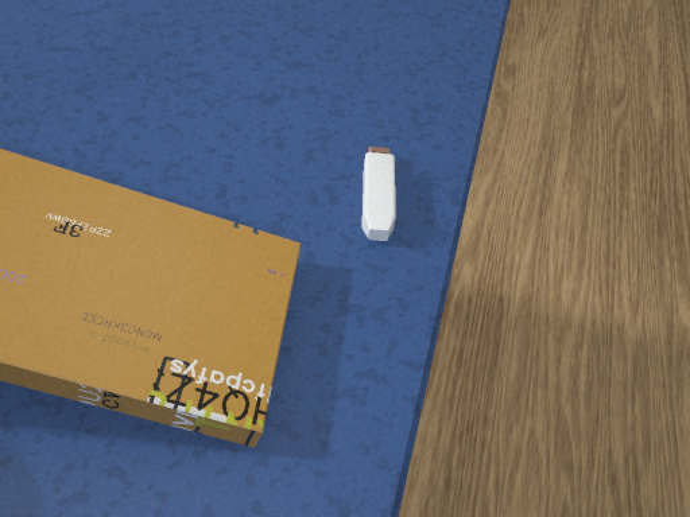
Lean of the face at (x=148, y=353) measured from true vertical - 76 deg
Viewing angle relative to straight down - 43 deg
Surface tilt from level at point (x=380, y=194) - 0 deg
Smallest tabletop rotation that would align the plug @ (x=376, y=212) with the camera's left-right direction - 88 deg
